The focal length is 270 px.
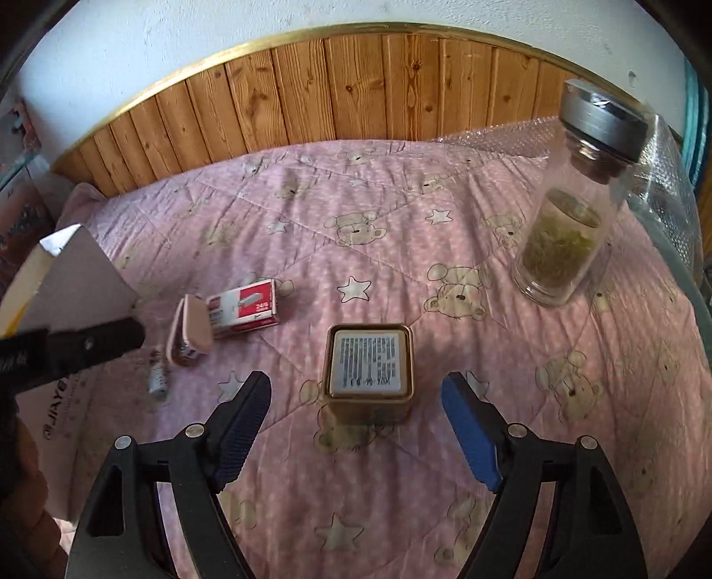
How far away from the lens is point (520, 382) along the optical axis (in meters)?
0.166

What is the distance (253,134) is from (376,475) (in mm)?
551

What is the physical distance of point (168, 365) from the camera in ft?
0.646

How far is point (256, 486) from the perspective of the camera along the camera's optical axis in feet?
0.459

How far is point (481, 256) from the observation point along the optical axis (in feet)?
0.794

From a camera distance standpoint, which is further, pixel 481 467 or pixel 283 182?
pixel 283 182

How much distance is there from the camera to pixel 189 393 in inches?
7.14

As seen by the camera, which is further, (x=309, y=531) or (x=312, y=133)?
(x=312, y=133)

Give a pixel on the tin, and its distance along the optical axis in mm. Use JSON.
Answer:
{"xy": [368, 372], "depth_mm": 136}

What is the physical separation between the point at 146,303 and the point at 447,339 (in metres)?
0.313

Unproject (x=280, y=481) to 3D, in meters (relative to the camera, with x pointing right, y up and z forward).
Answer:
(-0.048, -0.114, 0.142)

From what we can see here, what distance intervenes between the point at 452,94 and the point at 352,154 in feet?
0.689

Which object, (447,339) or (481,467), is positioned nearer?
(481,467)

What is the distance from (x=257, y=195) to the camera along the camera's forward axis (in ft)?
1.144

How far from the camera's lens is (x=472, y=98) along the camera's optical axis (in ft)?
1.119

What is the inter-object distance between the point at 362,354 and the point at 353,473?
78mm

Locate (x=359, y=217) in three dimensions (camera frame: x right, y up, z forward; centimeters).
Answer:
(0.4, 9.3, 29.2)

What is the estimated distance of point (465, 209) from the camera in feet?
0.944
